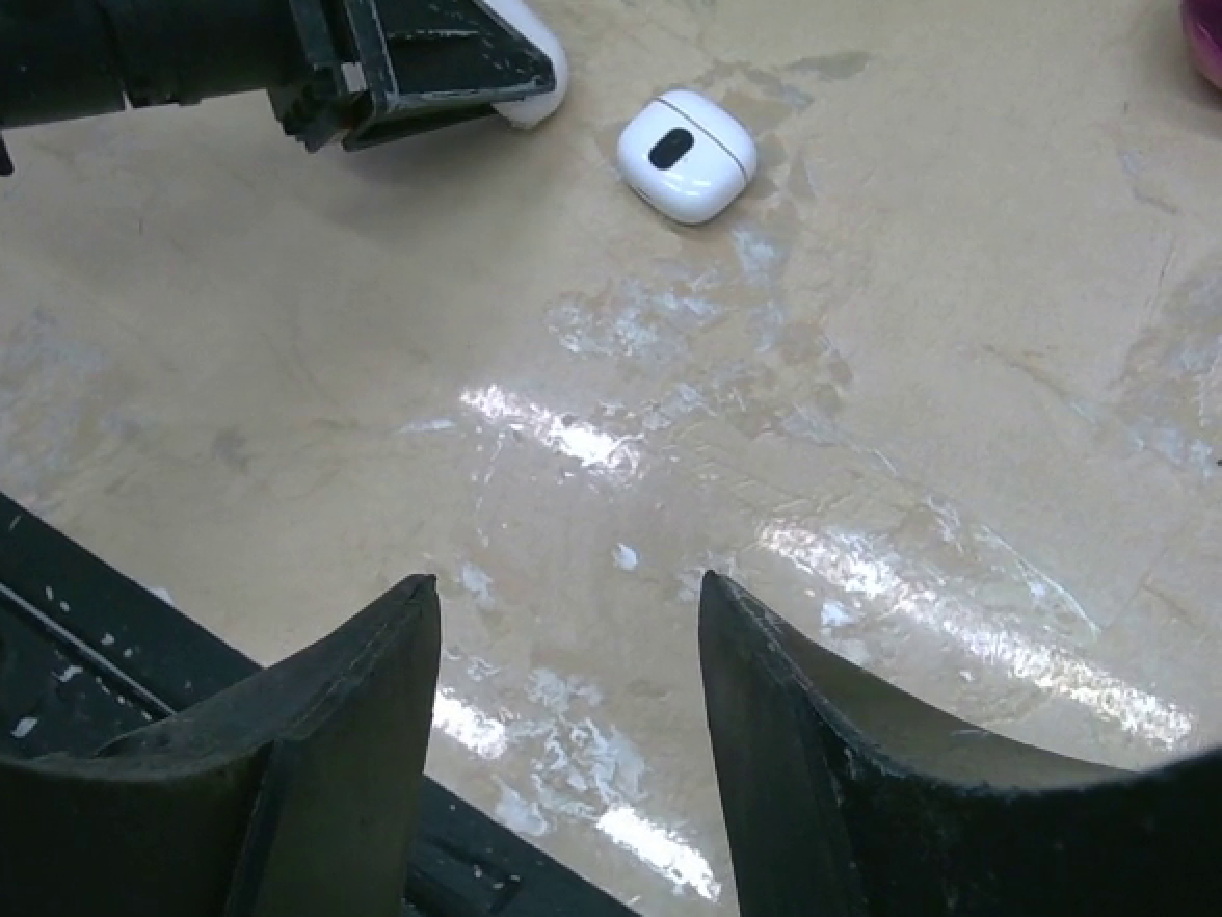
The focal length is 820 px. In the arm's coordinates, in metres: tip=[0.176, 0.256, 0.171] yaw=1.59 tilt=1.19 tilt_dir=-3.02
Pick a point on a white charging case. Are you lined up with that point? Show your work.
White charging case: pixel (684, 150)
Where the gripper would land, going straight down: (676, 668)
Offset right in the picture ≈ 0.016 m
Offset up in the picture ≈ 0.193 m
Picture right, in the arm's axes = (cos(yaw), sin(yaw)) = (cos(1.59), sin(1.59)) = (-0.019, 1.000)
Picture up, in the arm's axes = (-sin(yaw), cos(yaw)) = (-1.000, -0.019)
Move = offset right × picture right + offset up × picture up = 0.016 × (-0.019, 1.000) + 0.193 × (-1.000, -0.019) = (-0.193, 0.012) m
Goal = tip + move = (0.176, 0.256) + (-0.193, 0.012) = (-0.017, 0.268) m
Length of the move = √((-0.193)² + 0.012²) = 0.193 m
Lined up (within 0.02 m)? 0.193 ≥ 0.02, so no
